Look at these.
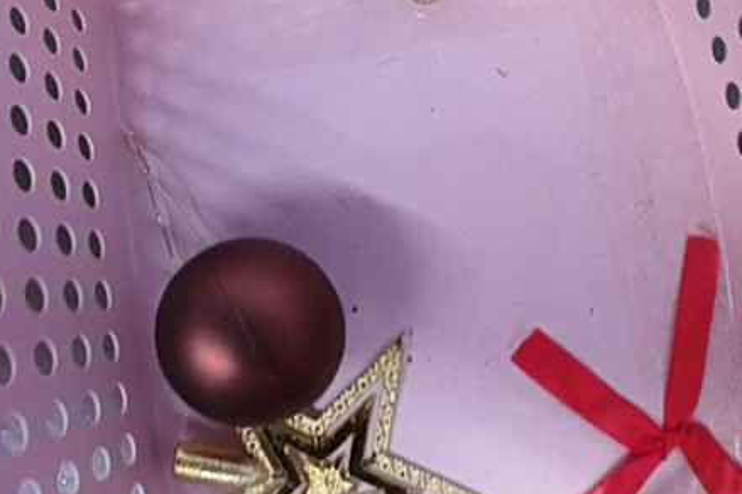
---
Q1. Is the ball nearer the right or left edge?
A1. left

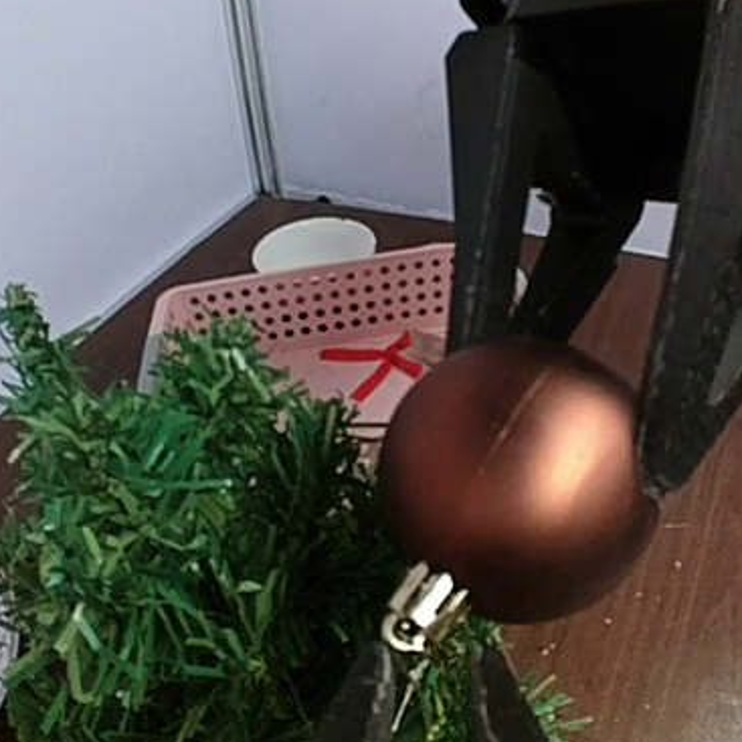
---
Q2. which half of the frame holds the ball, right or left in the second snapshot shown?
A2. right

